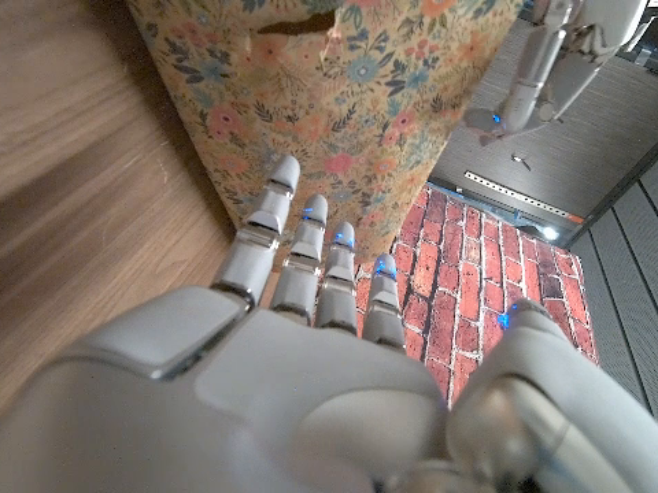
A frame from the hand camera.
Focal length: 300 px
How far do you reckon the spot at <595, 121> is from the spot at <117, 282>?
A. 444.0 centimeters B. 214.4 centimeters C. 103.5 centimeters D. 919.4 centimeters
B
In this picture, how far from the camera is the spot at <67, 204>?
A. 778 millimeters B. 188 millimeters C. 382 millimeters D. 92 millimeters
B
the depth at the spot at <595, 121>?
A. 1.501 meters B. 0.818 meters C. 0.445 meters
A
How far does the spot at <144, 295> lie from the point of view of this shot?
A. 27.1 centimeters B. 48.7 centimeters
A
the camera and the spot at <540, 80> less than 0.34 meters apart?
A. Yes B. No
A
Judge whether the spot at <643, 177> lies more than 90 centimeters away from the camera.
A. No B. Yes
B
